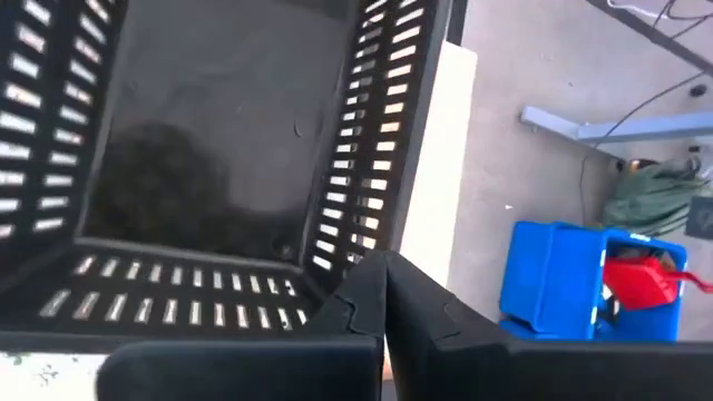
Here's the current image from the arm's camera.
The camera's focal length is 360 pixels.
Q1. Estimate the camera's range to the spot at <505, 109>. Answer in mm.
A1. about 1507mm

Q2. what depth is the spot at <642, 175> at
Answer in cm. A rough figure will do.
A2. about 178cm

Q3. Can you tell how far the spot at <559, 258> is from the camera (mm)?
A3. about 1432mm

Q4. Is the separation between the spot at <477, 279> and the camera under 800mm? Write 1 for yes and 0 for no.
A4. 0

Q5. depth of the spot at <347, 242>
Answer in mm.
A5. about 284mm

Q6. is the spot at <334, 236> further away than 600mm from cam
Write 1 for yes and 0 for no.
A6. 0

